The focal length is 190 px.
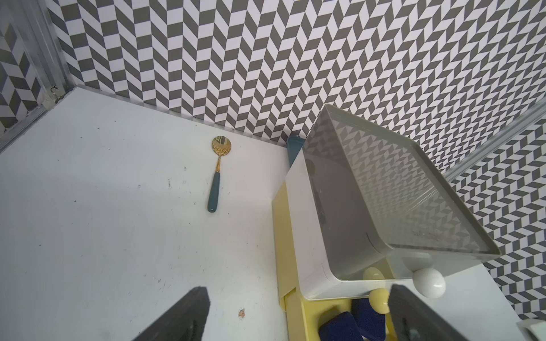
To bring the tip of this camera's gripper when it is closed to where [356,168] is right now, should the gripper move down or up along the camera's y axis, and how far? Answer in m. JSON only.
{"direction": "up", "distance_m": 0.065}

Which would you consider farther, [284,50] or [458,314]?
[458,314]

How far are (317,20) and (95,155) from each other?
0.464 meters

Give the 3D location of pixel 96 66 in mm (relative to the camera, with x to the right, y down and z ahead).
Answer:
(-380, -214, 376)

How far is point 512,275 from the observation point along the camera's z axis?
0.625 metres

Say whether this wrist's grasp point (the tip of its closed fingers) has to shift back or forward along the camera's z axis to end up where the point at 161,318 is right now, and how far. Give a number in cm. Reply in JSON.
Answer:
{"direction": "back", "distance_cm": 2.4}

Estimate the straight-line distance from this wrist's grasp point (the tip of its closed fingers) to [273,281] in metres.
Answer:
0.245

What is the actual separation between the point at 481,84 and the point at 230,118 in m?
0.700

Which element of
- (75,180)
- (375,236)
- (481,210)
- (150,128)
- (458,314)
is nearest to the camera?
(375,236)

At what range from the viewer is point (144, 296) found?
0.788ft

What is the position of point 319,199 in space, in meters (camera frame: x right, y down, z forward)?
(0.037, 0.020, 0.237)

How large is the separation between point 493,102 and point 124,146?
0.971 m

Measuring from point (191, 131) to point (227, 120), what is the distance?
9.7 cm

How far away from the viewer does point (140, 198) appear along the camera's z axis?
30.6 centimetres

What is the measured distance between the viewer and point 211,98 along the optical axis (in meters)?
0.450

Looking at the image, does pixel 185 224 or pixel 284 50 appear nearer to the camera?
pixel 185 224

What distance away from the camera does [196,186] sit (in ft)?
1.184

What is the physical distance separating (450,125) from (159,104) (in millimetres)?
849

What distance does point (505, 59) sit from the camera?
0.496m

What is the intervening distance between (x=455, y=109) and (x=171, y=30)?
29.97 inches

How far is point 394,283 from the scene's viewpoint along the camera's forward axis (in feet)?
0.780

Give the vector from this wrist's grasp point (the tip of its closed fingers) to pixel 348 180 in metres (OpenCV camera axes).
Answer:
(0.060, -0.052, 0.098)

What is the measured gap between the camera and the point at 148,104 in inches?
17.28

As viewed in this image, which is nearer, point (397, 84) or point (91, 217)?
point (91, 217)

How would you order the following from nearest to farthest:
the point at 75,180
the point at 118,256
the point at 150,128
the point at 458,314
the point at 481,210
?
the point at 118,256 < the point at 75,180 < the point at 150,128 < the point at 458,314 < the point at 481,210

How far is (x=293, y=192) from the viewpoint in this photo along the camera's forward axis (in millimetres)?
314

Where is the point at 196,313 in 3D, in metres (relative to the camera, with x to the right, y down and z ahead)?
(-0.041, 0.054, 0.084)
